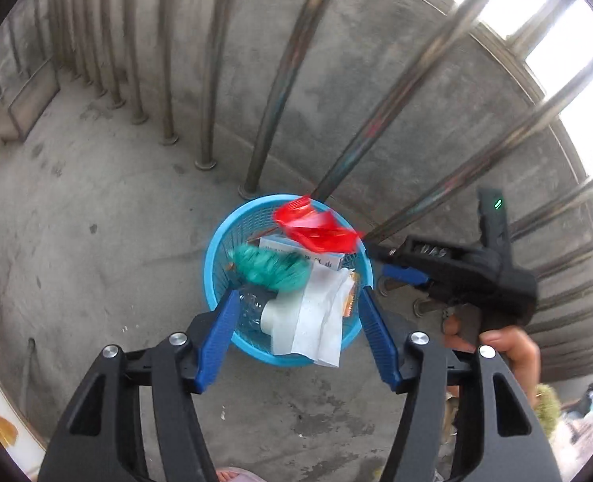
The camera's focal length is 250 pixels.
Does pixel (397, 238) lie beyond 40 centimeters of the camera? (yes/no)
yes

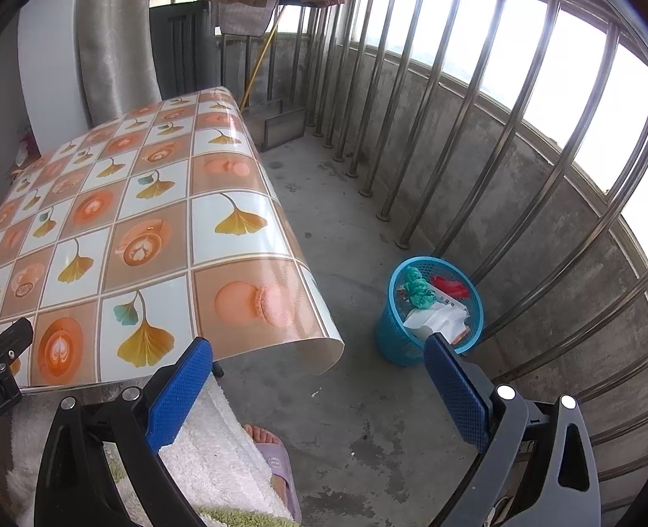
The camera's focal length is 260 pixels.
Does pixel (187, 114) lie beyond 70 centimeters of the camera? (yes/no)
no

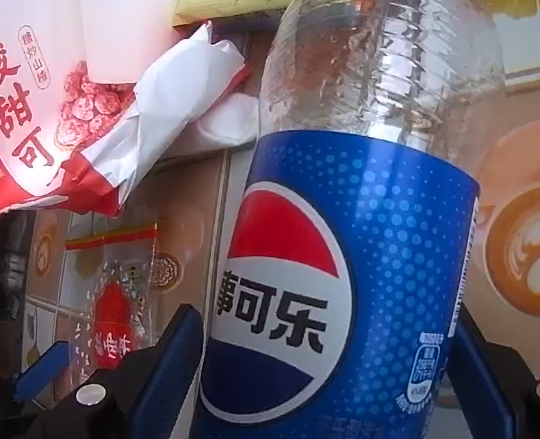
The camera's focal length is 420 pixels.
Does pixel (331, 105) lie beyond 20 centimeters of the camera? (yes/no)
no

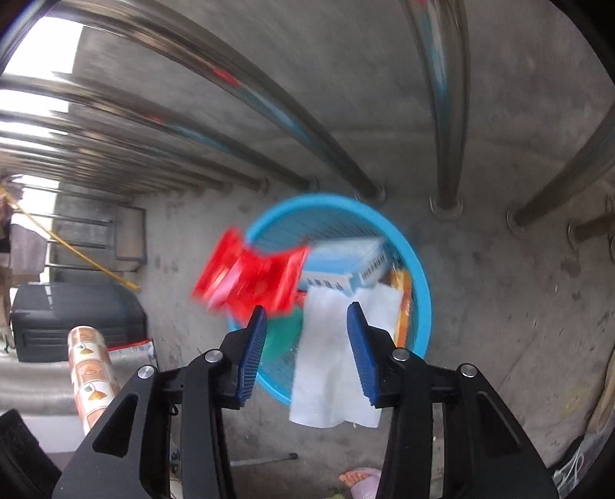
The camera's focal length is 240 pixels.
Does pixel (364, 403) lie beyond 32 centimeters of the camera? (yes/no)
no

